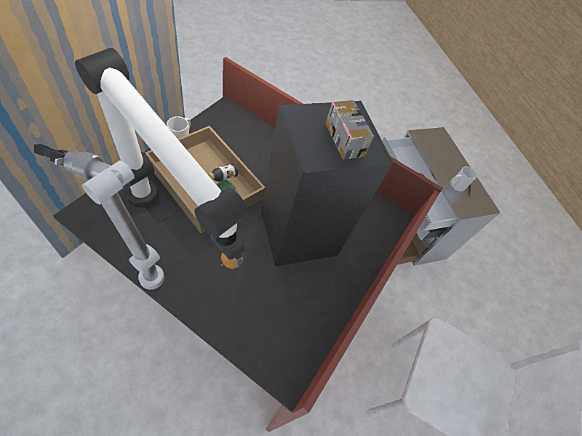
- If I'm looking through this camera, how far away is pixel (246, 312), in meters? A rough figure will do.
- 1.3 m
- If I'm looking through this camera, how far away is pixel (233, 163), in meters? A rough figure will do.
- 1.6 m
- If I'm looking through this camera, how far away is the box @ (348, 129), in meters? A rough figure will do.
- 0.9 m
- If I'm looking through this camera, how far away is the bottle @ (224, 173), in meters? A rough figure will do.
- 1.4 m
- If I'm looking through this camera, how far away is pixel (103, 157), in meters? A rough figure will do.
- 1.8 m
